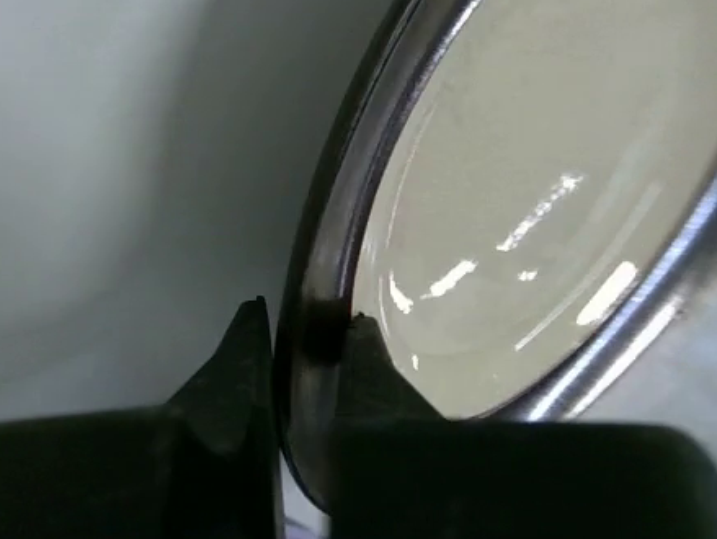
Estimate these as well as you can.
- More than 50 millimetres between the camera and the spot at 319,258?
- Yes.
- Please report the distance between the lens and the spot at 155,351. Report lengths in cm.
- ~15.5 centimetres.
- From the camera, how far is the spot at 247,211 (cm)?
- ~14.8 centimetres.
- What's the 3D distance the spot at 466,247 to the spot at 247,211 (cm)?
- ~7.1 centimetres.
